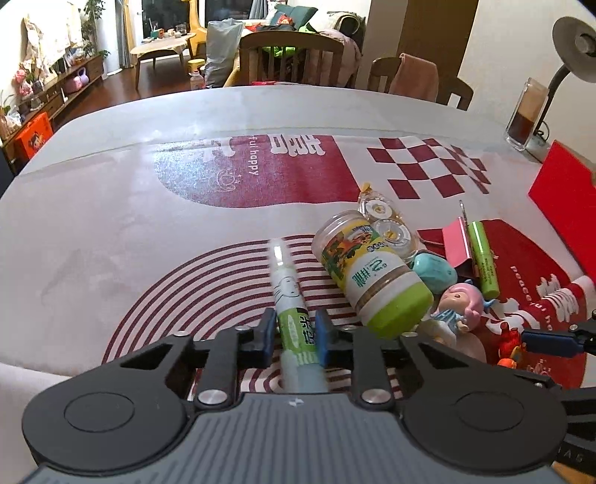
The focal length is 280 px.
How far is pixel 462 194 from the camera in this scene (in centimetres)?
27.5

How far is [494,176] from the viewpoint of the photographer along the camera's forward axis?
13.30 inches

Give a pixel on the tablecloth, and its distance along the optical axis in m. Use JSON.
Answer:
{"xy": [112, 223], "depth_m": 0.210}

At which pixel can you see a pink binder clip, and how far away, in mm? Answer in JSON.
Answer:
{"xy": [456, 238], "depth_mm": 213}

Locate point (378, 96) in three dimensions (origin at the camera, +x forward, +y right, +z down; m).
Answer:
(0.475, 0.162, -0.296)

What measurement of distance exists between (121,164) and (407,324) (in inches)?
12.71

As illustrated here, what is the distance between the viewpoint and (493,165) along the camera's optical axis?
0.362 metres

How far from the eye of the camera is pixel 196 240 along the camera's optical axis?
0.683ft

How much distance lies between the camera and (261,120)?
0.349 m

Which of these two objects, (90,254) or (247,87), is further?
(247,87)

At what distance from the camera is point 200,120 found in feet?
1.121

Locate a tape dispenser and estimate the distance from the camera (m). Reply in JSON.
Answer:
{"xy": [384, 223], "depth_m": 0.220}

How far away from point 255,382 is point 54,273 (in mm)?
190

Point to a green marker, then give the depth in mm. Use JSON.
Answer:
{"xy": [482, 257], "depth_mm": 208}

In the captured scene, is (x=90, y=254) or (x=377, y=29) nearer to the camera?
(x=90, y=254)

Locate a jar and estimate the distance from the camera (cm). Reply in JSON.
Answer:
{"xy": [367, 270], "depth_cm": 15.5}

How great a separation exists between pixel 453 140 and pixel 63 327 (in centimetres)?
55.2

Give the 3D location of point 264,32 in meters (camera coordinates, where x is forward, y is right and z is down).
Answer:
(0.889, -0.127, -0.879)

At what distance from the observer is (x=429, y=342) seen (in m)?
0.087

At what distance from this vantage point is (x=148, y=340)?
152mm

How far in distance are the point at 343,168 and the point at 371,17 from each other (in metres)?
1.906

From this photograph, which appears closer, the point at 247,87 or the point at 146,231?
the point at 146,231

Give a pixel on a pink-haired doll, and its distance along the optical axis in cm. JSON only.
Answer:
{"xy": [456, 307], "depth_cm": 15.7}
